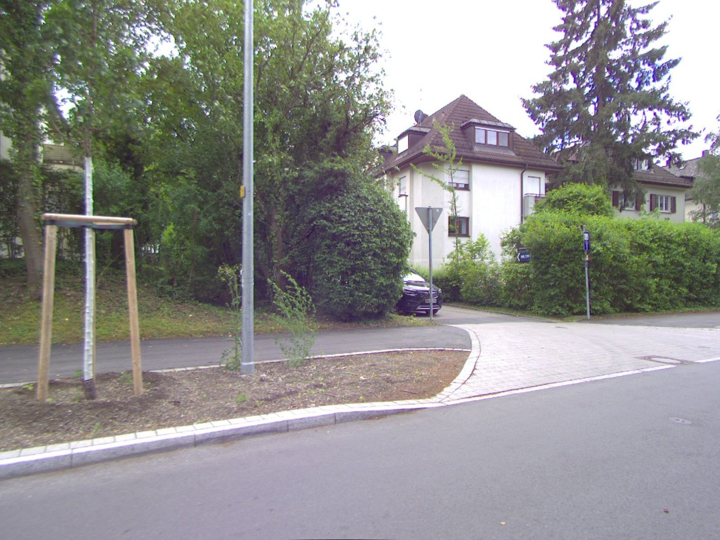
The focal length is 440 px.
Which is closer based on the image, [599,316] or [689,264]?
[599,316]

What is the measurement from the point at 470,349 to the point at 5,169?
35.8 feet

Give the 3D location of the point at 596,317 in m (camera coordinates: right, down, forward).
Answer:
(7.88, 1.54, 15.07)

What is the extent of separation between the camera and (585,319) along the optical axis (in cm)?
1458

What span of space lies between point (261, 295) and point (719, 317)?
15864 mm

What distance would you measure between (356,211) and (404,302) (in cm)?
457

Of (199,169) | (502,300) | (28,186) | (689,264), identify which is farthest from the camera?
(689,264)

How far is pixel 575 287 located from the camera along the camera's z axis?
16071 mm

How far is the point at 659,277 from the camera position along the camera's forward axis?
61.6ft

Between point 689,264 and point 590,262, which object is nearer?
point 590,262

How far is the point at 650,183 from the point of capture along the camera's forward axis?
3545cm

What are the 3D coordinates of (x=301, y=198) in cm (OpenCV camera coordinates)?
(-163, -191, 1224)

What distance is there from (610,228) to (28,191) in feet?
56.2

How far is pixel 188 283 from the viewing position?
10839 mm

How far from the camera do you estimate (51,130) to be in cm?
445

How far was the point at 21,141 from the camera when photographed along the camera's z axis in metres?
8.68

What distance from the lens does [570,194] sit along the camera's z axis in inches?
861

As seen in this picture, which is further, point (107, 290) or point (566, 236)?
point (566, 236)

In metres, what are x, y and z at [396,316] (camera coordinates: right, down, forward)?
(0.98, 1.24, 12.23)

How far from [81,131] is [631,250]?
63.1ft

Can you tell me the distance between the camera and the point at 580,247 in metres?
15.7

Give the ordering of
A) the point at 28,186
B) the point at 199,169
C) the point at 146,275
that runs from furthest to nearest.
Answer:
the point at 199,169
the point at 146,275
the point at 28,186

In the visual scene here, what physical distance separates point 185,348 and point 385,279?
17.6ft
